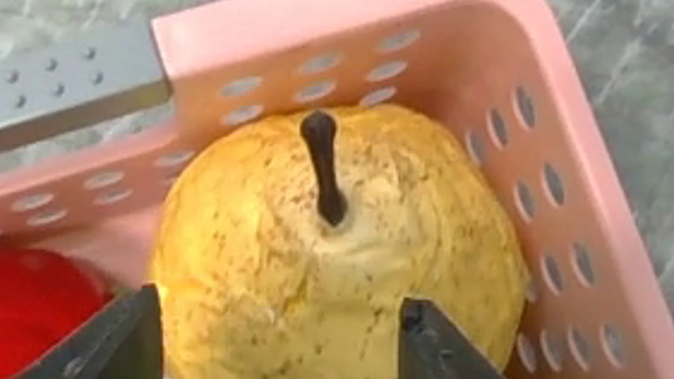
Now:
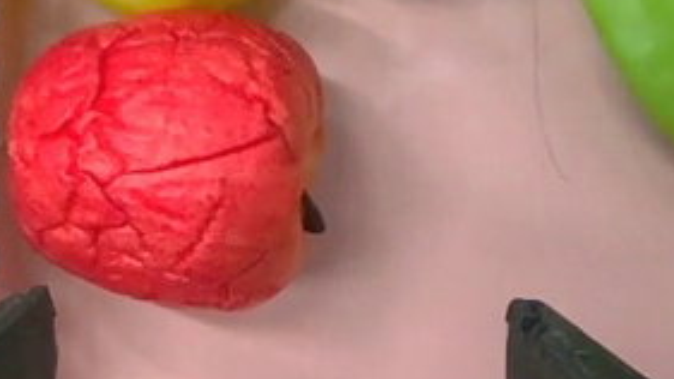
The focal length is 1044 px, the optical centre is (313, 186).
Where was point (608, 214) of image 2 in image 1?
out of view
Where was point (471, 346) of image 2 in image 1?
out of view
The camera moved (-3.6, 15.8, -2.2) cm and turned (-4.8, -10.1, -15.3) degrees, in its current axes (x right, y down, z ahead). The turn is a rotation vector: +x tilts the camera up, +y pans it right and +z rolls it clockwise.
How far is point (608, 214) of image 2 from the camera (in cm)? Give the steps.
In image 1: out of view, so can't triangulate
Depth by eye: about 25.3 cm
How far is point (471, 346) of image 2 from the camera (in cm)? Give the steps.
In image 1: out of view, so can't triangulate
Depth by eye: about 25.2 cm
